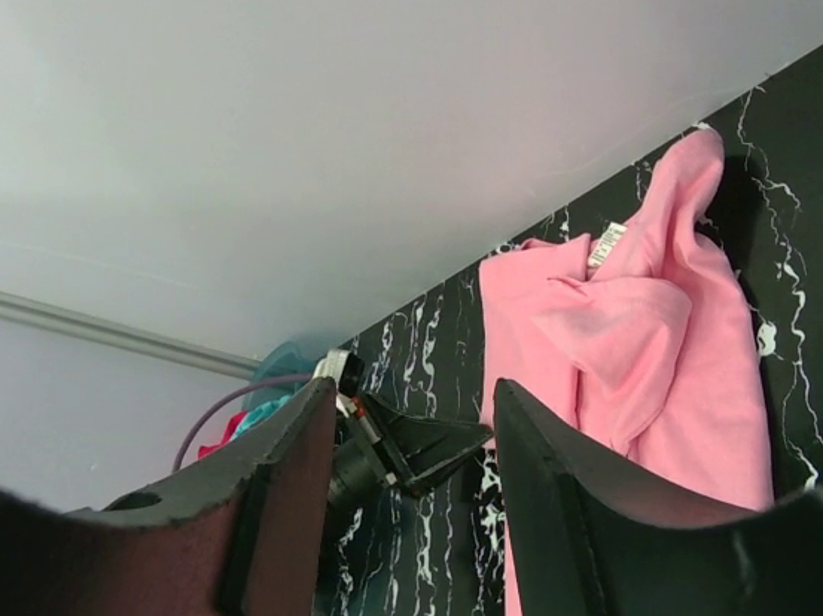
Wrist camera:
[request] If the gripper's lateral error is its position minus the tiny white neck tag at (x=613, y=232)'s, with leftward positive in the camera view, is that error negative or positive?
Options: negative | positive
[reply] positive
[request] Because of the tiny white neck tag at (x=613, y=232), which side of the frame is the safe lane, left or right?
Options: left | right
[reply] left
